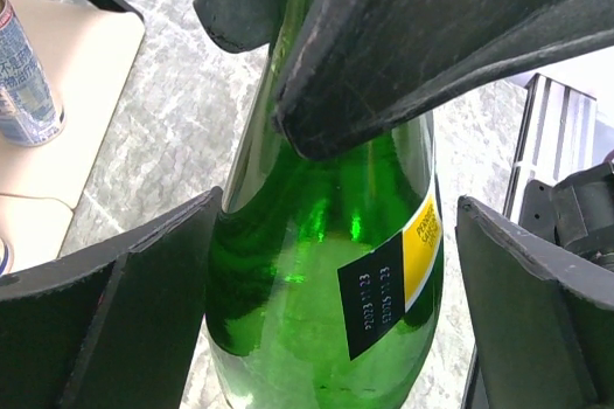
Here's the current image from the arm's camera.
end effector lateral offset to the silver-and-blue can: 26.5 cm to the left
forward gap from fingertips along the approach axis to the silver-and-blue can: 17.2 cm
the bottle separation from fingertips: 6.1 cm
